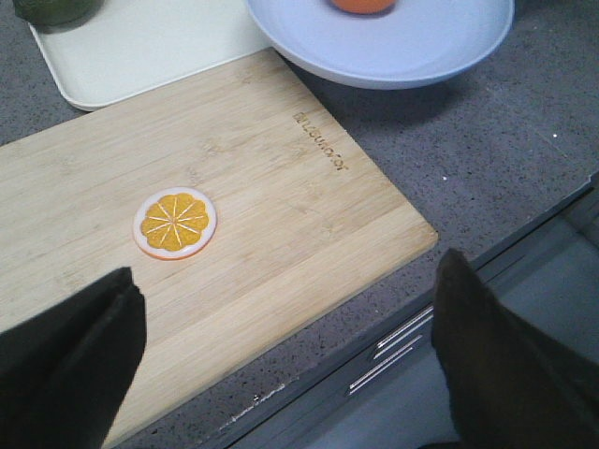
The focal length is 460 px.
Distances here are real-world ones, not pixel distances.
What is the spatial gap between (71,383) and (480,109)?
0.410 metres

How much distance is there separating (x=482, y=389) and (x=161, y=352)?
0.759 feet

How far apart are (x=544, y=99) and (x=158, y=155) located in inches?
13.57

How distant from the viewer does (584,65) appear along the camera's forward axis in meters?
0.449

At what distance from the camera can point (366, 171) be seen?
358mm

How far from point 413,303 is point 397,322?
28 millimetres

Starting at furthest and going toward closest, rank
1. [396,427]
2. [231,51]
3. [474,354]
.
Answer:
[396,427], [231,51], [474,354]

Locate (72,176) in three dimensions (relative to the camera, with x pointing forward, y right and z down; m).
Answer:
(0.343, -0.169, -0.020)

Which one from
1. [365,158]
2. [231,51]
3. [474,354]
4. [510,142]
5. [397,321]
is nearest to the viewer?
[474,354]

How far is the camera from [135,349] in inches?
3.83

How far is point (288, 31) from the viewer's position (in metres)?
0.418

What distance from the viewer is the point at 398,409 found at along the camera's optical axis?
978mm

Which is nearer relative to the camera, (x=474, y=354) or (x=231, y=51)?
(x=474, y=354)

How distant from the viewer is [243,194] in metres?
0.344

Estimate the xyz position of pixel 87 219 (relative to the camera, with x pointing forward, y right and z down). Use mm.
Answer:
(324, -149, 11)

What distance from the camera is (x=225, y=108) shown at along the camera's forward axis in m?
0.390

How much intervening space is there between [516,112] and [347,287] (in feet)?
0.778

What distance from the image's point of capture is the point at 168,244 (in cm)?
31.4

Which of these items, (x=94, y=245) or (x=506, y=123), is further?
(x=506, y=123)

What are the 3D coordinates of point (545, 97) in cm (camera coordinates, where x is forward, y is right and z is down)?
(42.4, 22.5, -9.7)

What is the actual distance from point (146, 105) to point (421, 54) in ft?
0.799

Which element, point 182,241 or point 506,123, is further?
point 506,123

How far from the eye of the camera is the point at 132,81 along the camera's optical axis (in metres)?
0.416
